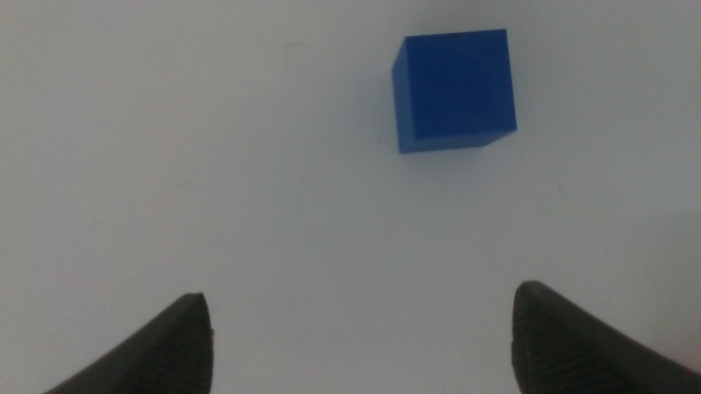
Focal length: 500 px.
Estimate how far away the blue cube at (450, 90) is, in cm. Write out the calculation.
Physical size ≈ 6.2 cm
Edge pixels: (394, 96), (512, 85)
Size in the image = √((512 − 394)² + (96 − 85)²) = 119 px
Depth = focal length × physical size ÷ size in the image = 500 × 6.2 ÷ 119 = 26.1 cm
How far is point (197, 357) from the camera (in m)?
0.108
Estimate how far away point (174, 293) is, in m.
0.276
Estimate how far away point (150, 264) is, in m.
0.276
